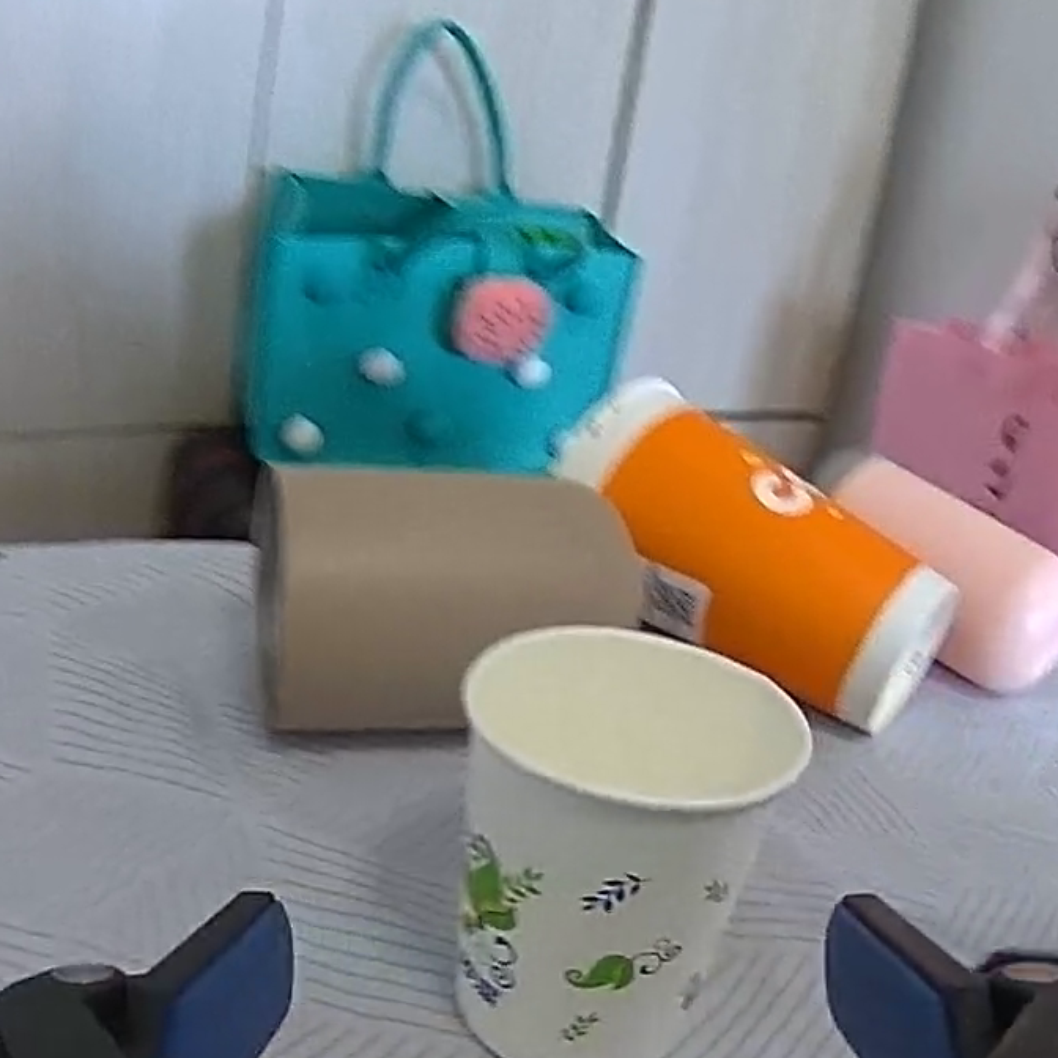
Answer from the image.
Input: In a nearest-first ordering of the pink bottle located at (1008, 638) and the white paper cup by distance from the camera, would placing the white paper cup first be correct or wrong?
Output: correct
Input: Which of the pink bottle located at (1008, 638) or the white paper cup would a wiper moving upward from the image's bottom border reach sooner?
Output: the white paper cup
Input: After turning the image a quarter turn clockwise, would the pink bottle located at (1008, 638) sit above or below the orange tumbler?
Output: below
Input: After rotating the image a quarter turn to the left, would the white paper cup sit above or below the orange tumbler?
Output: below
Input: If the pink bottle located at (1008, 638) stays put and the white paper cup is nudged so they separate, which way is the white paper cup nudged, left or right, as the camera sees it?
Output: left
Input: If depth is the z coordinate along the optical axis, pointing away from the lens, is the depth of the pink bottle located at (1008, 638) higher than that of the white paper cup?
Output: yes
